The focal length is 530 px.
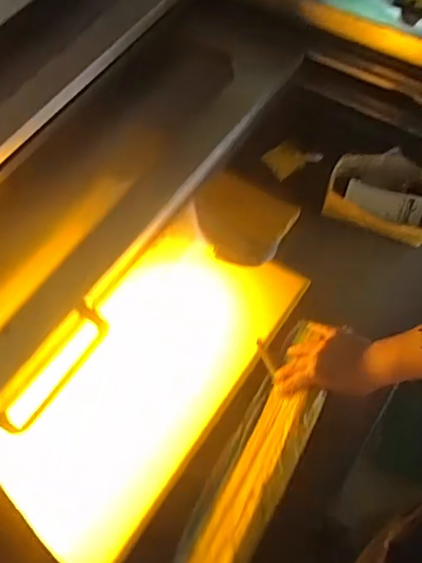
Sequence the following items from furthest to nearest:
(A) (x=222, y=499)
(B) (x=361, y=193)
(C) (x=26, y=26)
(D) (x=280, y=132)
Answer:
(D) (x=280, y=132)
(B) (x=361, y=193)
(C) (x=26, y=26)
(A) (x=222, y=499)

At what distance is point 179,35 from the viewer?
1.02m

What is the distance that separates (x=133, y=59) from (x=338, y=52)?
0.42m

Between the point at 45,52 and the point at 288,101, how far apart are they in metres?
0.51

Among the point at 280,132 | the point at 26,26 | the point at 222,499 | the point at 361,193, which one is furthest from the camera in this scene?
the point at 280,132

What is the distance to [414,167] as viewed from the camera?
98.9 cm

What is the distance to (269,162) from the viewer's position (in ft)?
3.65

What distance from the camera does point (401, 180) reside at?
101.2 cm

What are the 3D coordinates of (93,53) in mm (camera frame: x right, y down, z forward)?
(-256, -495, 1094)

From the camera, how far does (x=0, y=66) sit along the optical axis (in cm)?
96.5

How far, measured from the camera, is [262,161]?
44.97 inches

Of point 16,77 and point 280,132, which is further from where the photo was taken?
point 280,132

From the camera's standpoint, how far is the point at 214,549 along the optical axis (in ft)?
2.43

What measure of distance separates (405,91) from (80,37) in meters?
0.65

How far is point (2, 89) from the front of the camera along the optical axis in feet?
3.29

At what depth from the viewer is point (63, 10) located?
96.8cm

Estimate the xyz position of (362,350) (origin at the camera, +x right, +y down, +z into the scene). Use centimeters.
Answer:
(20.7, 9.2, 75.5)

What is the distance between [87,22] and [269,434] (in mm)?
845

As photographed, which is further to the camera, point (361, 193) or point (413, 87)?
point (361, 193)

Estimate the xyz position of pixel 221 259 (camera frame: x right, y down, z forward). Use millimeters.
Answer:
(20, -43, 1011)

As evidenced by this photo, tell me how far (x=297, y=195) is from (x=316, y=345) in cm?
43.3

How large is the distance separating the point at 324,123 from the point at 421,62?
294 millimetres

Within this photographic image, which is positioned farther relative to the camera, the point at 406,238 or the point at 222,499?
the point at 406,238
